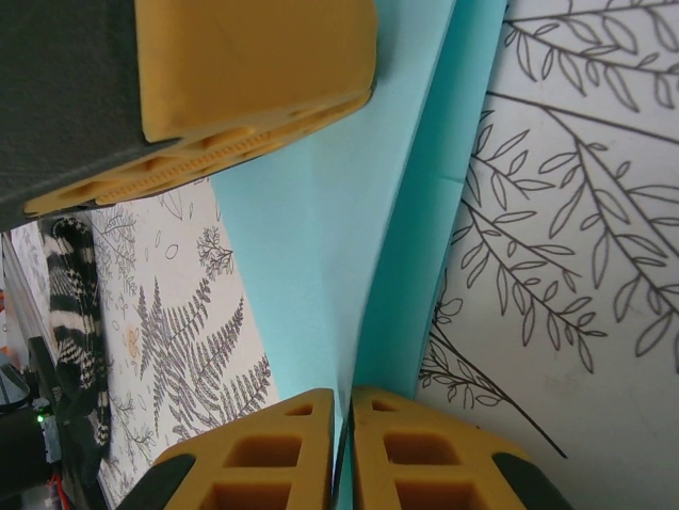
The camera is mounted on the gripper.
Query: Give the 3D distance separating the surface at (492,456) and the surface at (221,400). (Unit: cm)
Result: approx. 10.8 centimeters
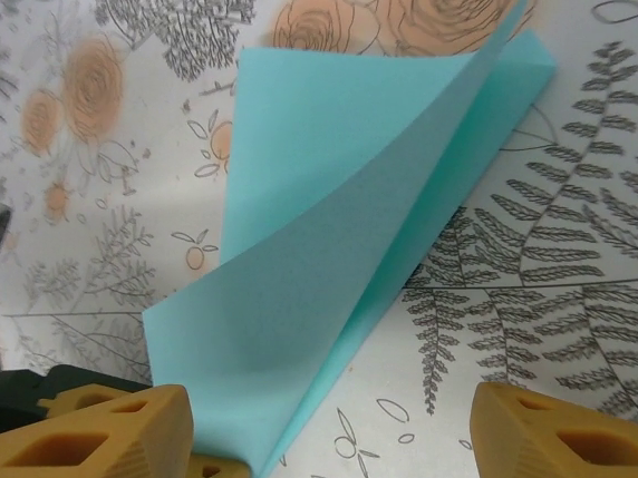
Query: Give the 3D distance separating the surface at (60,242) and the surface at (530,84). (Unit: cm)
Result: approx. 19.7 centimeters
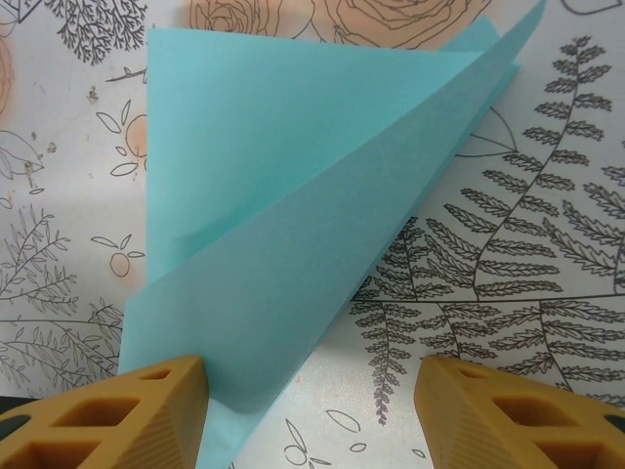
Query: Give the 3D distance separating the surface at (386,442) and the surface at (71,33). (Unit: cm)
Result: approx. 14.8 centimeters
